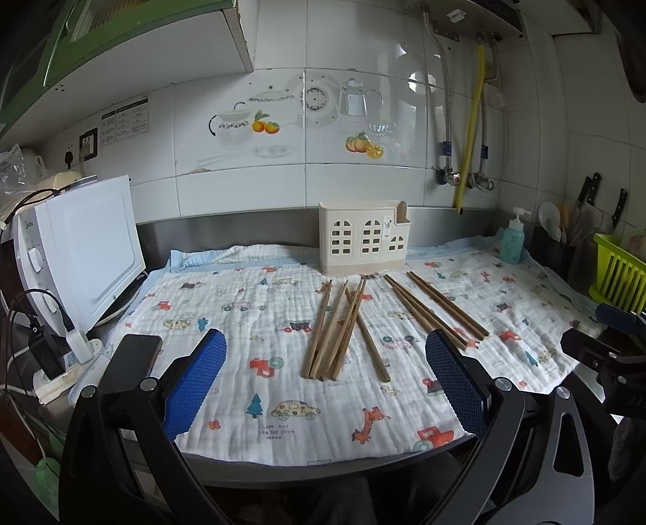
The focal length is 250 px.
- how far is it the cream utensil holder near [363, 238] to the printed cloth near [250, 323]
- 270 millimetres
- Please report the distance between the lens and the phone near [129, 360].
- 248 millimetres
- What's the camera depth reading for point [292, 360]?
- 299 millimetres
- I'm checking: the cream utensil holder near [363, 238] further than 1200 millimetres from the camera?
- no
